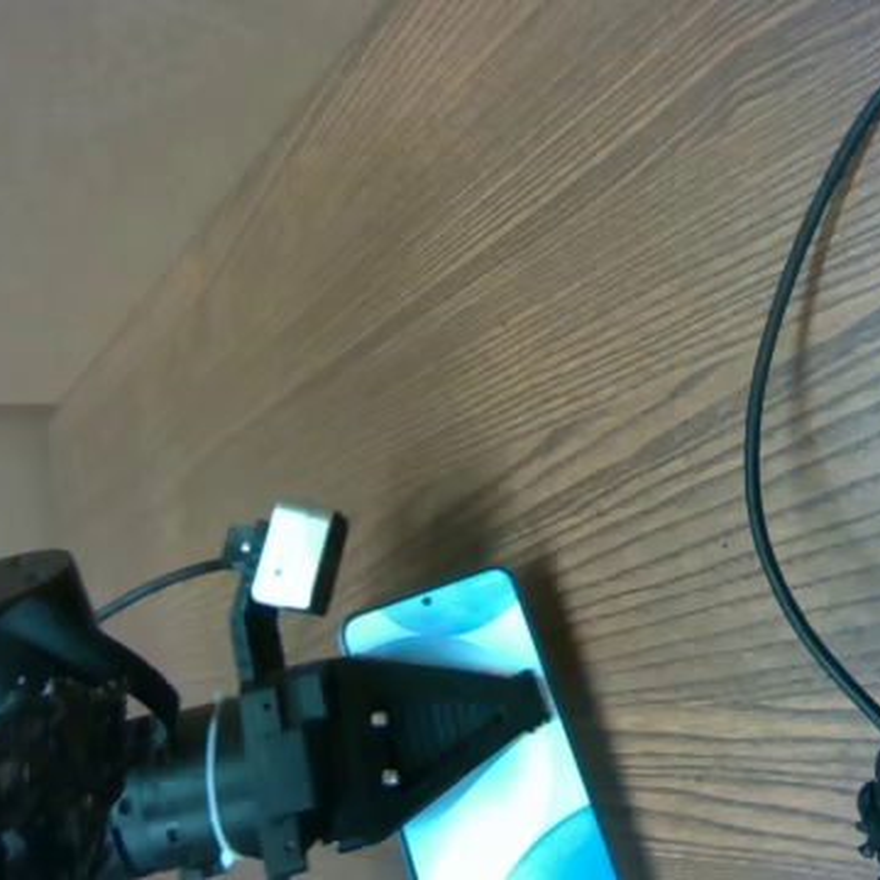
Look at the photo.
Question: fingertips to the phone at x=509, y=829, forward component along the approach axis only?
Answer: About 14.5cm, forward only.

